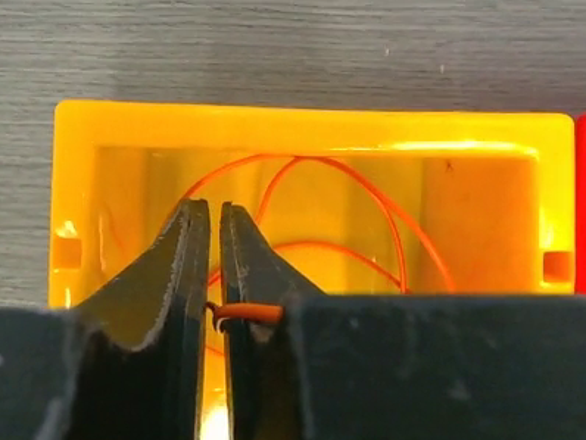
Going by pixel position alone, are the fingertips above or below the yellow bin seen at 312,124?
Below.

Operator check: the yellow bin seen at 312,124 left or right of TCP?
Right.

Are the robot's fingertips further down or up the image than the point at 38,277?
Up.

